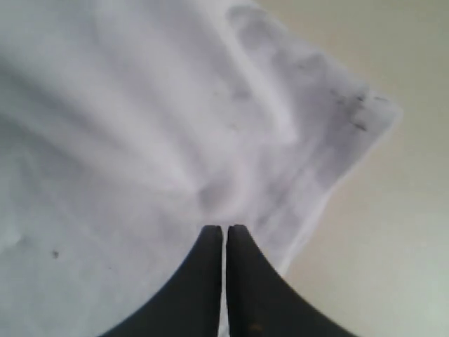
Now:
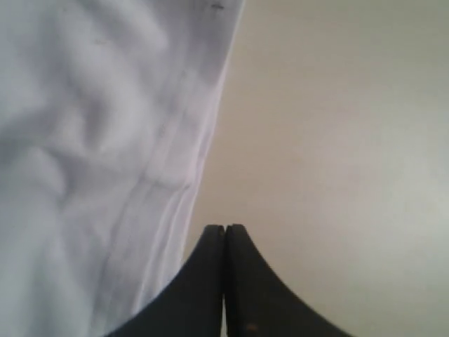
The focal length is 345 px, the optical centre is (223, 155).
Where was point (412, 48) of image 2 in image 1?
out of view
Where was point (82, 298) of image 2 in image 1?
out of view
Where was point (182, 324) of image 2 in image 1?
on the gripper
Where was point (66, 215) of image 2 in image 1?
hidden
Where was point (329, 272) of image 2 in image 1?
out of view
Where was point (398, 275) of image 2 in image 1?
out of view
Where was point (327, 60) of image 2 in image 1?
out of view
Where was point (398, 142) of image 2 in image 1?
out of view
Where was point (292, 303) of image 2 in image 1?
on the gripper
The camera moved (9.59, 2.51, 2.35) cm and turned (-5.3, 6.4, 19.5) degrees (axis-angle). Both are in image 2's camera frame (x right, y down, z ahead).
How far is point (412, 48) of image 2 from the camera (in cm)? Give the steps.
In image 1: out of view, so can't triangulate
Depth: about 22.6 cm
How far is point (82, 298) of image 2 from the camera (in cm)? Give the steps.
In image 1: out of view, so can't triangulate
Depth: about 17.4 cm
